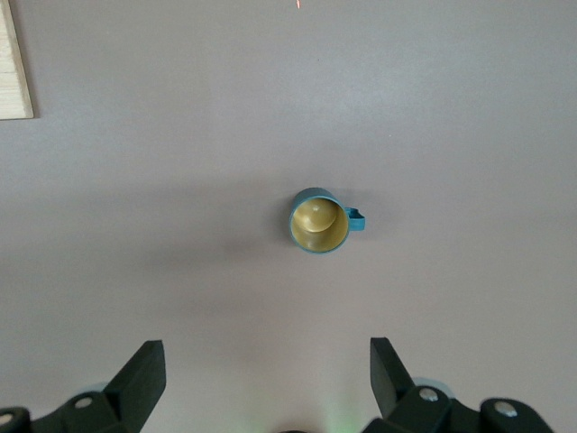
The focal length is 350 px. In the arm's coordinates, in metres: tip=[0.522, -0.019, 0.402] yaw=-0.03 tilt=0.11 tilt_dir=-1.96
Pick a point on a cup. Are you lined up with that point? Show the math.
Cup: at (321, 223)
Where the gripper would land: (291, 199)
Gap right in the picture ≈ 0.048 m
Gap up in the picture ≈ -0.038 m
Picture right, in the arm's axes = (cos(yaw), sin(yaw)) = (cos(-0.03), sin(-0.03)) = (1.000, -0.030)
Picture up, in the arm's axes = (-sin(yaw), cos(yaw)) = (0.030, 1.000)
Move = gap right * picture right + gap up * picture up = 0.048 * (1.000, -0.030) + (-0.038) * (0.030, 1.000) = (0.047, -0.039) m
New position = tip + move = (0.522, -0.019) + (0.047, -0.039) = (0.569, -0.058) m
Length of the move = sqrt(0.047^2 + (-0.039)^2) = 0.061 m
Lined up (within 0.02 m)? 0.061 >= 0.02, so no
